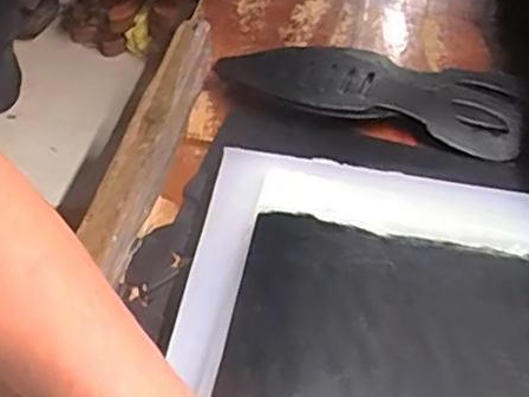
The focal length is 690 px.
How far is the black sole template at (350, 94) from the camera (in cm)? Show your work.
Edges: (214, 70), (523, 121)
Real span ~ 30.3 cm
Span in pixels = sqrt((523 - 214)**2 + (121 - 70)**2) = 313 px
Distance = focal length * real span / span in pixels = 690 * 30.3 / 313 = 66.8 cm
